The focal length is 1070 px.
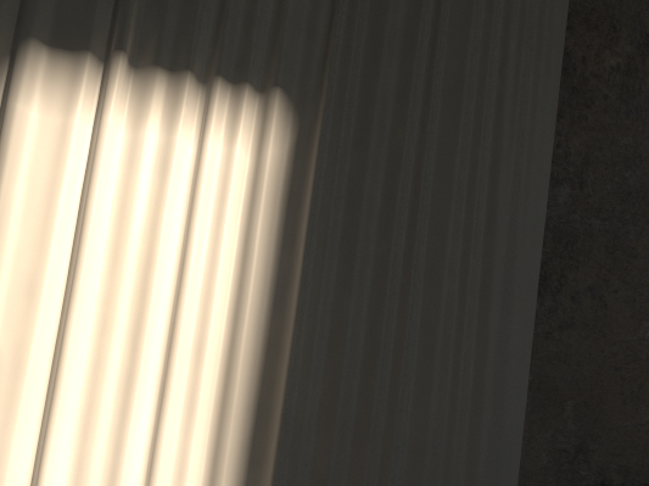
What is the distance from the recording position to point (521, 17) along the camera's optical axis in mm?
7648

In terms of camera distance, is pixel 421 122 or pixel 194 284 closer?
pixel 194 284

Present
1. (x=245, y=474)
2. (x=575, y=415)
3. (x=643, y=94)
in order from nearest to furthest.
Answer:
(x=245, y=474)
(x=575, y=415)
(x=643, y=94)

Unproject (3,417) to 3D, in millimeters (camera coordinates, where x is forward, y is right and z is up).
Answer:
(6564, -1952, -1063)

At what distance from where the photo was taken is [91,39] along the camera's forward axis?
7.23 metres

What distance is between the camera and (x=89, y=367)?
6744mm

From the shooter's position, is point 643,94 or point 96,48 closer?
point 96,48

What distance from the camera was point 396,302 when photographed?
702cm

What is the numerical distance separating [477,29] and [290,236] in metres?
1.99

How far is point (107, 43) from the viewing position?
730cm

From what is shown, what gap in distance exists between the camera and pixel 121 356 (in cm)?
675

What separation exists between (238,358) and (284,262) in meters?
0.72

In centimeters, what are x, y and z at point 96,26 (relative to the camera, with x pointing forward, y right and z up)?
(725, -146, 138)

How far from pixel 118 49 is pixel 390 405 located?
2868 mm

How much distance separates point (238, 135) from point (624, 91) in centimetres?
281

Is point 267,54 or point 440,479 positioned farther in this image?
point 267,54

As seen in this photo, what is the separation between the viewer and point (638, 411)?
23.6ft

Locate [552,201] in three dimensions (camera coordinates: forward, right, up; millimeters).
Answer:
(7515, 1598, 289)

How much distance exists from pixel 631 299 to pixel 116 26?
3.91 m

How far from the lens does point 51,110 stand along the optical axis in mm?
7102

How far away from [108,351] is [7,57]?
79.5 inches

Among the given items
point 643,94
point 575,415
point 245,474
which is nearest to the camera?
point 245,474

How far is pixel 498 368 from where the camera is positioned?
699 centimetres
